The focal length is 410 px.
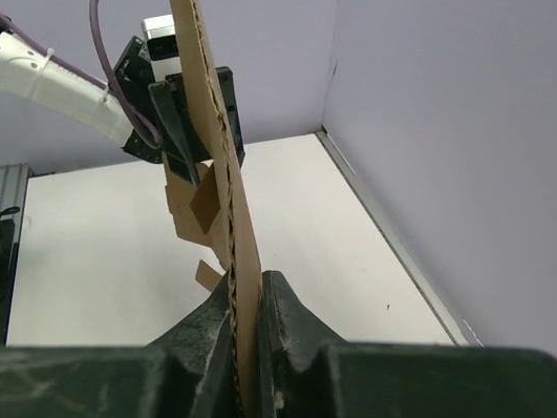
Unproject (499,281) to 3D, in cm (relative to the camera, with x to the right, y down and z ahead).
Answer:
(33.3, 11.0, 62.6)

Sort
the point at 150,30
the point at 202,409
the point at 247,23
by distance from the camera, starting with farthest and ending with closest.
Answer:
the point at 247,23 → the point at 150,30 → the point at 202,409

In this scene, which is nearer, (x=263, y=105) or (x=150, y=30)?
(x=150, y=30)

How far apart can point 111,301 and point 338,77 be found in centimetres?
70.1

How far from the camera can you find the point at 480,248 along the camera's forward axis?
2.128 ft

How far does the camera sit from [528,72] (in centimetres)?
51.3

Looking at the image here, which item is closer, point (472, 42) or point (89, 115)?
point (89, 115)

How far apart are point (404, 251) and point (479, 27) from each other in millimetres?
413

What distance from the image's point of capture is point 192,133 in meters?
0.432

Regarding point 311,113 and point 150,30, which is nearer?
point 150,30

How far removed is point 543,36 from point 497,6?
0.082 meters

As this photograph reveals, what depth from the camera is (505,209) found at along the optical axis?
588mm

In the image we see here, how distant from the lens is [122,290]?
714 mm

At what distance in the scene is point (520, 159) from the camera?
54.8cm

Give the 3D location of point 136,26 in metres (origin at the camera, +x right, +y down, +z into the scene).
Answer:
(-0.283, -0.363, 0.817)

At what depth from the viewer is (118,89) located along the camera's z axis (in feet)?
1.607

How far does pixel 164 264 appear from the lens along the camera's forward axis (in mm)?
761

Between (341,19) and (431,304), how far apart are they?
628 mm

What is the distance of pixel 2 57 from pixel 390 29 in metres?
0.616

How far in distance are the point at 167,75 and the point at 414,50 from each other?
45.7cm

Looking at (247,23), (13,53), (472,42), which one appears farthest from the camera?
(247,23)

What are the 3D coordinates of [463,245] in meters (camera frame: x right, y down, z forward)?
(0.304, 0.060, 0.687)

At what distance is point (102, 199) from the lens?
2.872 feet
